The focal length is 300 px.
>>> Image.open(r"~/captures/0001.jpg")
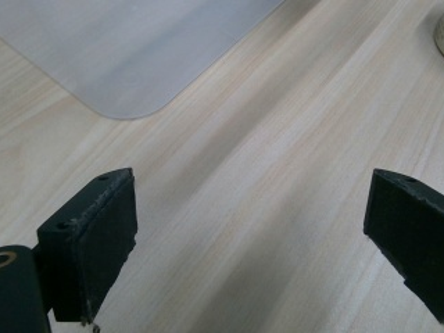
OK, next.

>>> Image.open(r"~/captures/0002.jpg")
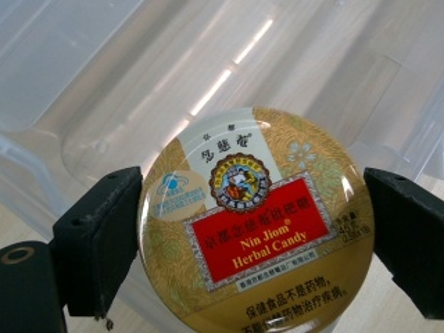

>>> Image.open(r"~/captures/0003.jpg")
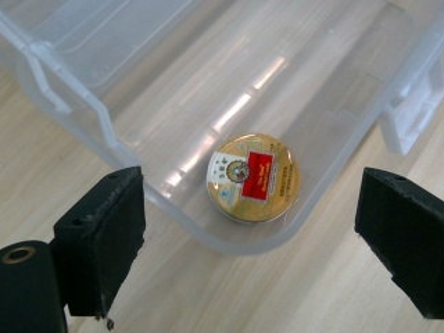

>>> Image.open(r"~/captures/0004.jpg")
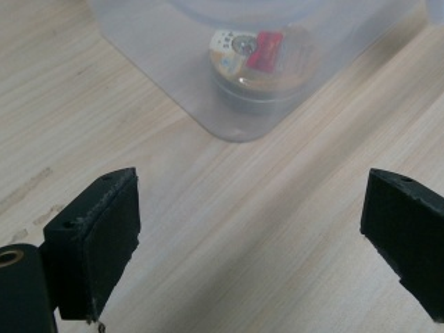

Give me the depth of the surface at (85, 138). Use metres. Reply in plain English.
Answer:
Around 0.196 metres.
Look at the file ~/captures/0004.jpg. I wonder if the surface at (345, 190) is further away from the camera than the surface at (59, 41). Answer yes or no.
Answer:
No
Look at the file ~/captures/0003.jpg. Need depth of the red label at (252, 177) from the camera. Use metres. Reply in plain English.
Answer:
About 0.227 metres from the camera.
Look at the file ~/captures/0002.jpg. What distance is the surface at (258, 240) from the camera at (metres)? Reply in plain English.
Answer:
0.080 metres.
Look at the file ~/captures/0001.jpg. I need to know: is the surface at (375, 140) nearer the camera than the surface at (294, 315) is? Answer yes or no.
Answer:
No
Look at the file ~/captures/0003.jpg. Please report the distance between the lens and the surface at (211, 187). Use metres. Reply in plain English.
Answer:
0.225 metres, roughly.
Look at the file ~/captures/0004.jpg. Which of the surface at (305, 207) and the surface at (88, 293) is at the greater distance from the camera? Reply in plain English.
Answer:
The farther one is the surface at (305, 207).
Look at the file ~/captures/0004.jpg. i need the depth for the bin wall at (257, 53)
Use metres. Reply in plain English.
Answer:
It's about 0.192 metres away.
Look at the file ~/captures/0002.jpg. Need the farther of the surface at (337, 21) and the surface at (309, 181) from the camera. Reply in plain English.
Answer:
The surface at (337, 21).
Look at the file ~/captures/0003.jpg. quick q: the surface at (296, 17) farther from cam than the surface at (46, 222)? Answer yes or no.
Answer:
Yes
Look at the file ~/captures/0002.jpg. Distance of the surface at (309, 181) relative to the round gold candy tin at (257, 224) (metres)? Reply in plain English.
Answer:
It comes to 0.019 metres.
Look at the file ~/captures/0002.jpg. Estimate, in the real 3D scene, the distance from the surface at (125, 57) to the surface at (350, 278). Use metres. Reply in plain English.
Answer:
0.219 metres
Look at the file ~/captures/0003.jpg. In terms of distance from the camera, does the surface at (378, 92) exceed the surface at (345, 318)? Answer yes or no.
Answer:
Yes
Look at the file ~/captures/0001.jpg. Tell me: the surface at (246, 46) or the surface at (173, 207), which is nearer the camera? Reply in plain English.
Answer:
Looks like the surface at (173, 207).
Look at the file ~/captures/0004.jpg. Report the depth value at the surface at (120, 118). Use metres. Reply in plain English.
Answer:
It's about 0.202 metres away.
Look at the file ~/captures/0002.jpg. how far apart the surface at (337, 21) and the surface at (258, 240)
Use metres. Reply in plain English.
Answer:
Roughly 0.227 metres in a straight line.
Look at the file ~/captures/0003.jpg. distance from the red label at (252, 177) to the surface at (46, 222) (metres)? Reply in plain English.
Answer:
0.171 metres
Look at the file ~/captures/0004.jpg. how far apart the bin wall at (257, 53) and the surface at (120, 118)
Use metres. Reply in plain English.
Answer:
~0.100 metres
